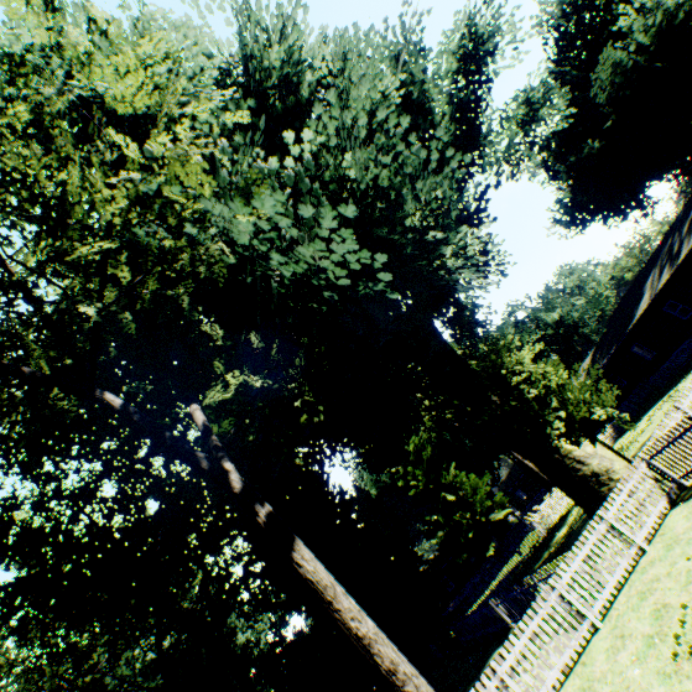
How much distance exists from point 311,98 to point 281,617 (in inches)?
1312

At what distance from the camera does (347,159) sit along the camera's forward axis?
1622cm

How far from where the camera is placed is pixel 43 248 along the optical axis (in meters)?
8.90

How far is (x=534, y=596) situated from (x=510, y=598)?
2181mm

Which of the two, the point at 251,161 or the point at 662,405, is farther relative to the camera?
the point at 662,405

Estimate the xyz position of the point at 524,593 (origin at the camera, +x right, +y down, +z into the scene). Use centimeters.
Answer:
(648, 903, 1506)

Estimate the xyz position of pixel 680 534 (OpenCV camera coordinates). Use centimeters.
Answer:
(790, 444, 990)

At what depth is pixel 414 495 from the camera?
47.3 meters

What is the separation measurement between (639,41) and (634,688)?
42121 mm

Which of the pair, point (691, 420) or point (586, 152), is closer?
point (691, 420)

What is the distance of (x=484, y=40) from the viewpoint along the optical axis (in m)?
26.1

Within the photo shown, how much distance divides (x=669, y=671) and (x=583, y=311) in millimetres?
68807

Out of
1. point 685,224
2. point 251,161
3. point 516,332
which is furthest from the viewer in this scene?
point 516,332

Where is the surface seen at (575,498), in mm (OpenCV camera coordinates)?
(10516, 6981, 19007)

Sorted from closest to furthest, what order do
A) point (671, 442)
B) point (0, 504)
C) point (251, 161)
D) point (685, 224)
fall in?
point (0, 504) → point (671, 442) → point (251, 161) → point (685, 224)

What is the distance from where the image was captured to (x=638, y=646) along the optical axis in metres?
7.83

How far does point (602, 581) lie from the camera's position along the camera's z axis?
10.6m

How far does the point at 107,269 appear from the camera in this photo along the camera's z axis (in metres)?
8.51

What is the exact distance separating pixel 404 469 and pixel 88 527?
3846 centimetres

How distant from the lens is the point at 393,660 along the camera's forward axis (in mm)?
6436

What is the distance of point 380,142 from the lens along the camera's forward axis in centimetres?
1618

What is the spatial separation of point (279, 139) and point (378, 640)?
19.6 m
